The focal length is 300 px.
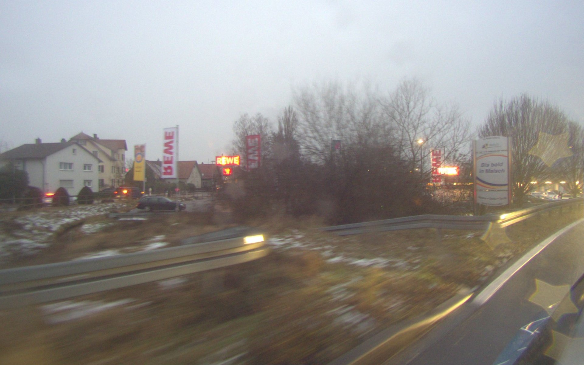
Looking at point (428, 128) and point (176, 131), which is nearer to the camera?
point (428, 128)

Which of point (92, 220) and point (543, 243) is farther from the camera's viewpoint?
point (92, 220)

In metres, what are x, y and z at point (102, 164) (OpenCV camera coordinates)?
(-40.48, -3.12, 65.83)

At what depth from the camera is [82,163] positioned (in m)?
53.9

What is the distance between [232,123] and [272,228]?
19.3 ft

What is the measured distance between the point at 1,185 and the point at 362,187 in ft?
151

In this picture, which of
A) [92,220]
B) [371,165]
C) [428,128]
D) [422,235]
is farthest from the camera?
[92,220]

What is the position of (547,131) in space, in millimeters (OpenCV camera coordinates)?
(15715, -2774, 18309)

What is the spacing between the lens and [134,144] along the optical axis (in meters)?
35.0

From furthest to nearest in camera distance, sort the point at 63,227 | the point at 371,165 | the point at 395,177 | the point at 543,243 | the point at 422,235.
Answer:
the point at 63,227 > the point at 371,165 > the point at 395,177 > the point at 422,235 > the point at 543,243

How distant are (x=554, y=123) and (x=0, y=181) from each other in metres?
55.2

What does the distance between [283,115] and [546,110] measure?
1832 cm

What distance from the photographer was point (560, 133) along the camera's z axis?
1809cm

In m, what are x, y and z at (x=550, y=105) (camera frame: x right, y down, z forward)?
(16.22, -4.35, 18.63)

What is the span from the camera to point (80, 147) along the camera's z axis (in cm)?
5339

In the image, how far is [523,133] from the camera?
19.4m

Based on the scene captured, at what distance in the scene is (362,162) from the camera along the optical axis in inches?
450

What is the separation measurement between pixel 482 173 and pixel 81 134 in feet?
247

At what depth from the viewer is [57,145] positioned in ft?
169

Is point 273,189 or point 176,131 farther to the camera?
point 176,131

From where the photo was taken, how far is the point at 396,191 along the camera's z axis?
10686 mm

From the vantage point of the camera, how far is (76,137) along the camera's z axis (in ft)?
210

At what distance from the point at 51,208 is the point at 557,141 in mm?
38540
